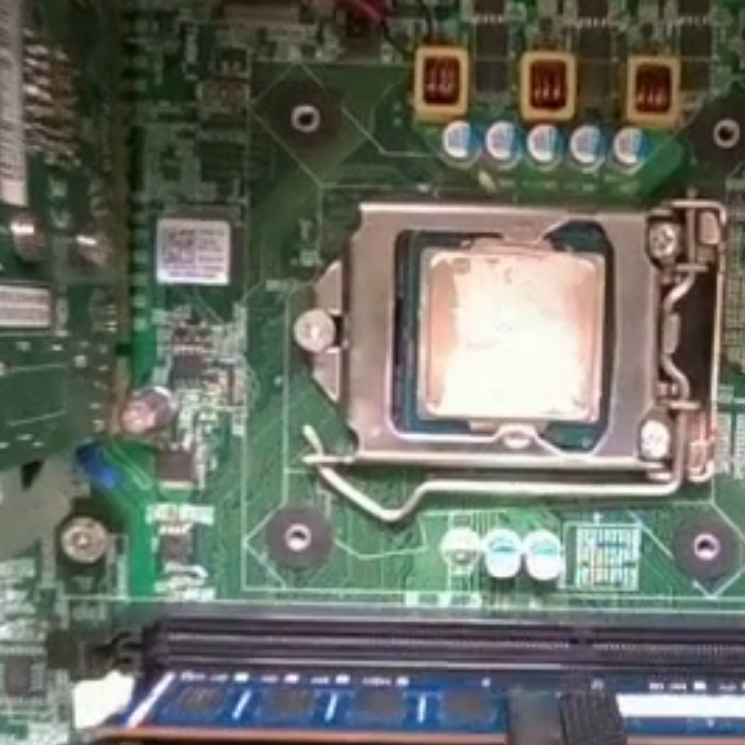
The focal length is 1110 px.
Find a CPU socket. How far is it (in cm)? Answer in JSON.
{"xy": [516, 348], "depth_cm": 19.7}
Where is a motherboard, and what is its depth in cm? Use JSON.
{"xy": [410, 183], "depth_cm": 19.7}
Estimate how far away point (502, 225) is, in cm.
19.5
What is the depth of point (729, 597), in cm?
20.6
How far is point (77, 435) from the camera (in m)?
0.173
